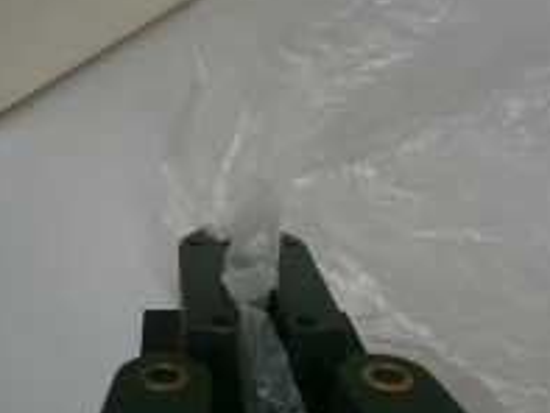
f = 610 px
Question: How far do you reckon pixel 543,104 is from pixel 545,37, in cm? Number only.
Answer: 2.4

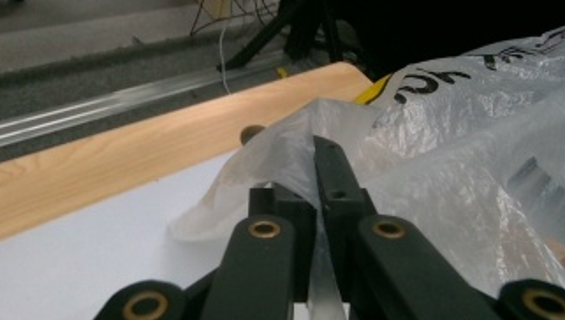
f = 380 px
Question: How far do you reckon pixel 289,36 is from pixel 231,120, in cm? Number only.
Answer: 118.0

